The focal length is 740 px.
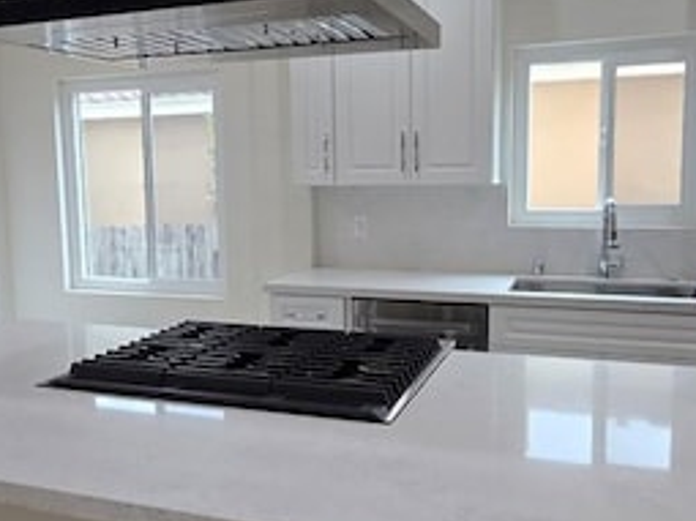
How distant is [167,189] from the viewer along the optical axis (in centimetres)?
466

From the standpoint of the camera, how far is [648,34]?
130 inches

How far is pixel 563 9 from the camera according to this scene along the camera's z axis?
3408 mm

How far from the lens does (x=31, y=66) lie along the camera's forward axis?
15.5ft

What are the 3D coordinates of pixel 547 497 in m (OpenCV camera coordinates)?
(0.30, 0.36, 1.15)

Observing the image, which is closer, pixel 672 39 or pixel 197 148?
pixel 672 39

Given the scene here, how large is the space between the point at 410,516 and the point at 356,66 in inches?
105

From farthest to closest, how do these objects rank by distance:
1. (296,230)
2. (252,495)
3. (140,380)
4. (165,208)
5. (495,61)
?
(165,208) → (296,230) → (495,61) → (140,380) → (252,495)

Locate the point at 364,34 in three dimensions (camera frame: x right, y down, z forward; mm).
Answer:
(37, -543, 1771)

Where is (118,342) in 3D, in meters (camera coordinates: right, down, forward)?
(-0.67, 0.24, 2.15)

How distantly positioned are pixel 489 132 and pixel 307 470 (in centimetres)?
231

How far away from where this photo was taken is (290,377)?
1.64 meters

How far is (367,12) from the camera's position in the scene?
1511 mm

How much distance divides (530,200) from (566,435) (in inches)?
90.6

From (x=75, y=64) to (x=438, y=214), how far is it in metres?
2.59

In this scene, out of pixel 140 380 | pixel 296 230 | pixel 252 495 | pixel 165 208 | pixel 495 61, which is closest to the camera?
pixel 252 495

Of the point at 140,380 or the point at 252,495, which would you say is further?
the point at 140,380

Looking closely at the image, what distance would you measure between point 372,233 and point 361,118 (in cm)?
65

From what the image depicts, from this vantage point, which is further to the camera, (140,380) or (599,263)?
(599,263)

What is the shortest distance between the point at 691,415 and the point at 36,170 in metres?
4.40

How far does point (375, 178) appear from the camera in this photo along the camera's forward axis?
3460mm

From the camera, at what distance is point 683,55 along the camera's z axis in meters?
3.29

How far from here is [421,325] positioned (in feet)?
10.6
